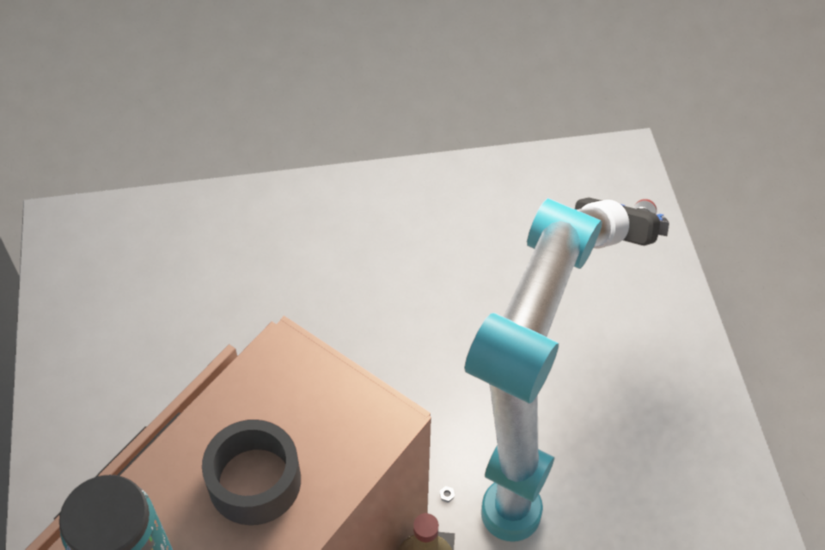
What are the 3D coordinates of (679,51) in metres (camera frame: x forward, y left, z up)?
(3.481, -0.817, 0.683)

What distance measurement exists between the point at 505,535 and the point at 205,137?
1953mm

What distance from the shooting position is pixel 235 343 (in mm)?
1840

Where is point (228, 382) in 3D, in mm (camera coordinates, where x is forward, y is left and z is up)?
(1299, 211, -123)

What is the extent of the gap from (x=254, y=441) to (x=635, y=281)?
889mm

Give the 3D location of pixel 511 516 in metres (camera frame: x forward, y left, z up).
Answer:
(1.617, -0.141, -0.344)

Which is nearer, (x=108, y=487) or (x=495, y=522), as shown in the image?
(x=108, y=487)

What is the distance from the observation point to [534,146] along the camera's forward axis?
82.15 inches

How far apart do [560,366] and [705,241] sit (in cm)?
138.2

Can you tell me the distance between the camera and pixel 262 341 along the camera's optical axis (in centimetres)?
133.1

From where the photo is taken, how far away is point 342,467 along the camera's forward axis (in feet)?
4.063

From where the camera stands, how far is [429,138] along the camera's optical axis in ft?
10.736

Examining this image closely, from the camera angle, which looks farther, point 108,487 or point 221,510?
point 221,510

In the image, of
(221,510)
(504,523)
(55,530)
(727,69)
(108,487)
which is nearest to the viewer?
(108,487)

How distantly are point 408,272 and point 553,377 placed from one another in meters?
0.308

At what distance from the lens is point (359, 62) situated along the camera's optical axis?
3.450 meters

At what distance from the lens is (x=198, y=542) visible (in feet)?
3.900

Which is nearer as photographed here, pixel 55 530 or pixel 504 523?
pixel 55 530

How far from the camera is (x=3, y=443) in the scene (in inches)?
76.92

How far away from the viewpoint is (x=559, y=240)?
1360mm

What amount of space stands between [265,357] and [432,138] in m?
2.027

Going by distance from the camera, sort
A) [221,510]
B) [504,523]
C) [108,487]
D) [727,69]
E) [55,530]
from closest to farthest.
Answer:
[108,487] → [221,510] → [55,530] → [504,523] → [727,69]

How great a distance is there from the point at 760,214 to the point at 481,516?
176.6 cm
